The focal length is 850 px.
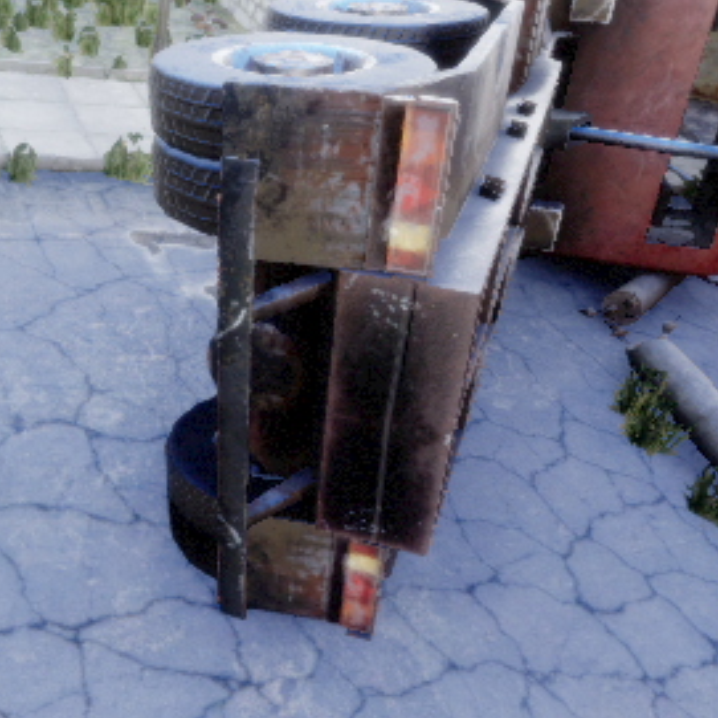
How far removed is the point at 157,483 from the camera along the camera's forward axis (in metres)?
5.31

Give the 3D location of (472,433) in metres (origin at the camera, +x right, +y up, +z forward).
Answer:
(0.84, -0.61, 6.76)

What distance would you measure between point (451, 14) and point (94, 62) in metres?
8.50

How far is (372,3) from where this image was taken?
537 centimetres

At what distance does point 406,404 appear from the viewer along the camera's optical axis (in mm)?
3815

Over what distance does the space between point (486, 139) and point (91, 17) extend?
11285mm

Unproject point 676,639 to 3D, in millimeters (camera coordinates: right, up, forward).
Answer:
(1926, -1767, 5436)

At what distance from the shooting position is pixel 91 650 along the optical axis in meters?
4.12

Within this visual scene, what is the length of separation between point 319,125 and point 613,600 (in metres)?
3.74

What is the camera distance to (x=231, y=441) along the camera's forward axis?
3.72 m

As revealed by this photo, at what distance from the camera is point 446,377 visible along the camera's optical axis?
146 inches

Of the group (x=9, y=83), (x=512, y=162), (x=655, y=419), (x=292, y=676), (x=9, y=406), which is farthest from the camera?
(x=9, y=83)

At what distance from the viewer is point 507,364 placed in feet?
25.7

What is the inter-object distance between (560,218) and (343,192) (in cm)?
604

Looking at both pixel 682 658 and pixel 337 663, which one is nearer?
pixel 337 663

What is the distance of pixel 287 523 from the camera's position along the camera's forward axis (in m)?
4.32

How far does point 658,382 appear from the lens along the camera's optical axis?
7.76 metres

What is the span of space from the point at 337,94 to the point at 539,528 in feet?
12.1

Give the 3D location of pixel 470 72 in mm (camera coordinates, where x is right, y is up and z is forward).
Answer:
(406, 1112, 3660)

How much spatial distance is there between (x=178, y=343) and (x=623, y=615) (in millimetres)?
3777

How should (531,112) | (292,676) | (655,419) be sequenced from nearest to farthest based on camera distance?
(292,676) < (531,112) < (655,419)

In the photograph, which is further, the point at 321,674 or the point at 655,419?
the point at 655,419

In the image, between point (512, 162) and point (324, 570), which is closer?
point (324, 570)
